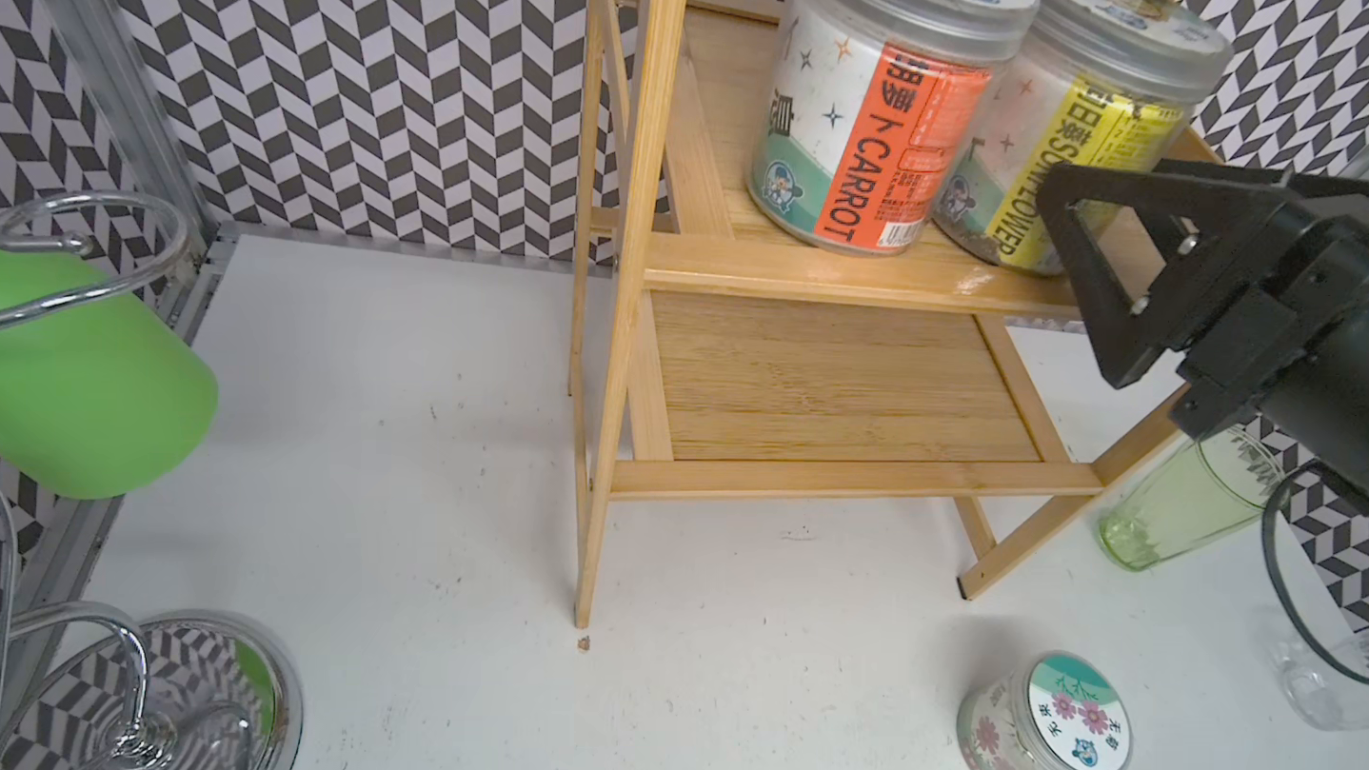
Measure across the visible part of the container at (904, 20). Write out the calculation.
Real size ≈ 7.0 cm
Edges: (779, 48), (969, 124)
Size in the image = √((969 - 779)² + (124 - 48)²) = 205 px
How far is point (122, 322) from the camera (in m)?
0.27
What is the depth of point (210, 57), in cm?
50.1
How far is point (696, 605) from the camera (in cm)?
49.7
